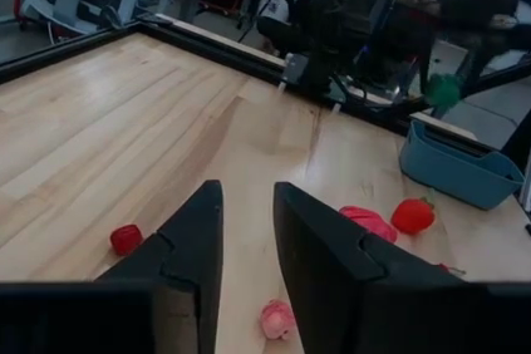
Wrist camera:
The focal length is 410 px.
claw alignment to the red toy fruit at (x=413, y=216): right by 222 millimetres and down by 194 millimetres
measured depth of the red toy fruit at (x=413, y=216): 466 millimetres
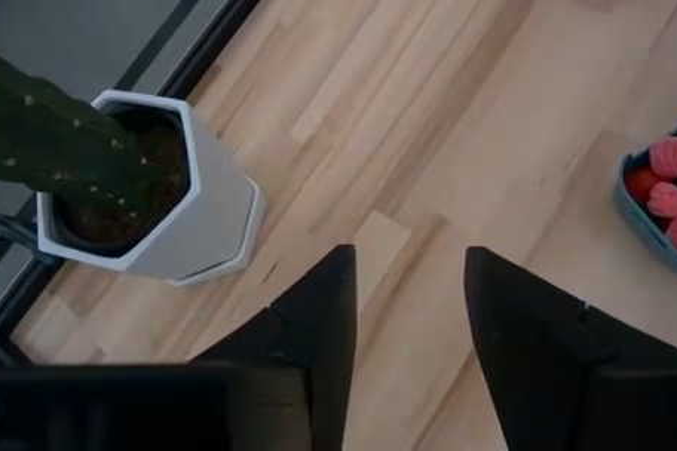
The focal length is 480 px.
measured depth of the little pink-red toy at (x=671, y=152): 348 millimetres
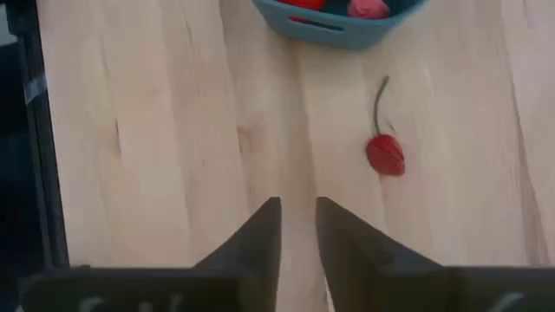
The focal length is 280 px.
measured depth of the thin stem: 191 millimetres
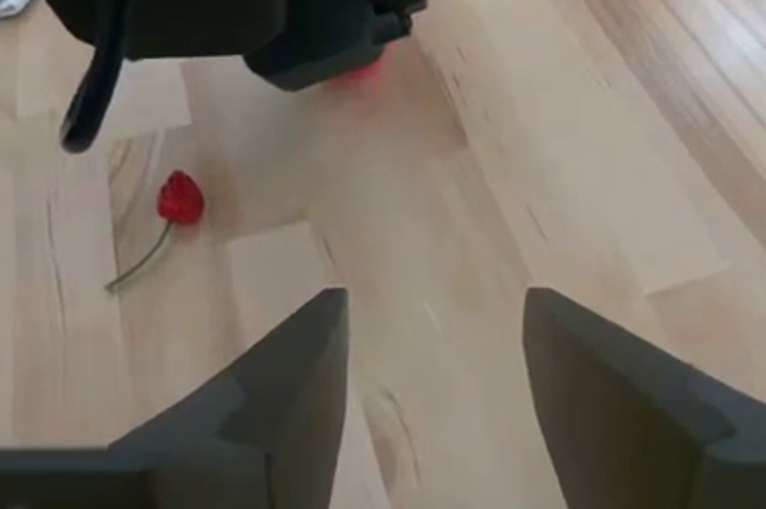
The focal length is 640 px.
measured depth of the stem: 310 millimetres
